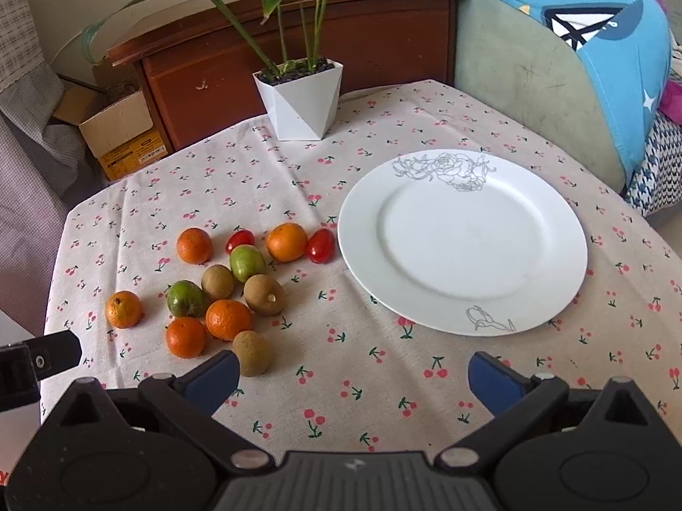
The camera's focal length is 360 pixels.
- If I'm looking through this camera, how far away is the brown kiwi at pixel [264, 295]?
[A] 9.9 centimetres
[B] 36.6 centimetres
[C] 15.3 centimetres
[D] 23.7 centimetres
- D
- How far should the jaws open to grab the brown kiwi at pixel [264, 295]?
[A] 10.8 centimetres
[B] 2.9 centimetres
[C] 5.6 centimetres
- B
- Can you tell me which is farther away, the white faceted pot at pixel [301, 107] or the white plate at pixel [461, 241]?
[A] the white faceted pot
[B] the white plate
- A
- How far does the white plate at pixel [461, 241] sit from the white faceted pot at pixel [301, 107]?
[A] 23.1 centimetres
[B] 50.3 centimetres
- A
